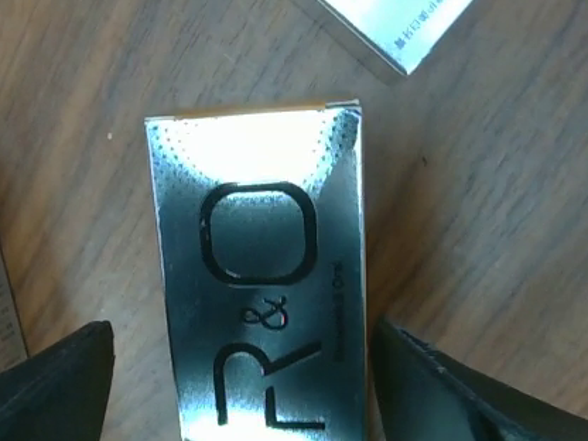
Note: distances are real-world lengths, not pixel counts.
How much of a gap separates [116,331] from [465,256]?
0.109 m

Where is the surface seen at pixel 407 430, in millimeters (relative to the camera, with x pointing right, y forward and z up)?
(24, 118, -45)

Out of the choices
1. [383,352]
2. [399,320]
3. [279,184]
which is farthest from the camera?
[399,320]

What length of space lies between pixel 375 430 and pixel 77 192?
0.119 metres

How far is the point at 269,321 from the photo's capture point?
125 millimetres

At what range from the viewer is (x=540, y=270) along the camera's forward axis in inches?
6.24

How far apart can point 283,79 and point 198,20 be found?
0.028m

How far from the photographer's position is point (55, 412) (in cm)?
10.0

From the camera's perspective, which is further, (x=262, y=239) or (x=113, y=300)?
(x=113, y=300)

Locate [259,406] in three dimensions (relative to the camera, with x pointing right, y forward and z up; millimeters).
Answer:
(-8, 130, -45)

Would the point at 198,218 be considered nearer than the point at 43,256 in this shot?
Yes

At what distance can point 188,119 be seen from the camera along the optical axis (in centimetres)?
11.8

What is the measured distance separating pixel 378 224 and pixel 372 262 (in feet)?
0.037

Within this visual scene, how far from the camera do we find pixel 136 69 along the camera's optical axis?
0.515ft

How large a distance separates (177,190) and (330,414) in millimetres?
63

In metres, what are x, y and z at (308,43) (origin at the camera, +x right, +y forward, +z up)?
(0.004, 0.152, 0.047)

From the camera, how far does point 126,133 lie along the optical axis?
16.0 cm

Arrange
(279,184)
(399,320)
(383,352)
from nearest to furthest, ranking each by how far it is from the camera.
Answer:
(279,184) < (383,352) < (399,320)

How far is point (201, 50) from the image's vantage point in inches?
6.08

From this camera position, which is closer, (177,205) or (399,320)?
(177,205)

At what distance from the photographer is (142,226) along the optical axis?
0.166 metres

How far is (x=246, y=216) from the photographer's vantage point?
12.1 centimetres
